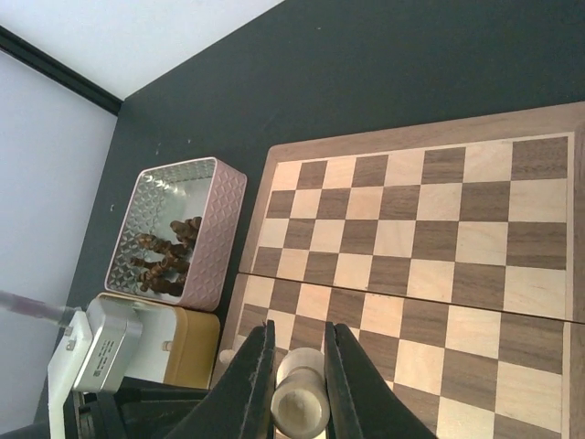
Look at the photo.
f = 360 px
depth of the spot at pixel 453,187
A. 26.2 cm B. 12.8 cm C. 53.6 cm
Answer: A.
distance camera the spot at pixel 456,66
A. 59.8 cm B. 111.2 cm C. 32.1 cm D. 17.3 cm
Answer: C.
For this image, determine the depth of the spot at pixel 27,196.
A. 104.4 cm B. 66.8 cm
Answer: B.
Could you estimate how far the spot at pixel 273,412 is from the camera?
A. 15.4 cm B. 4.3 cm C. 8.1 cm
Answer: C.
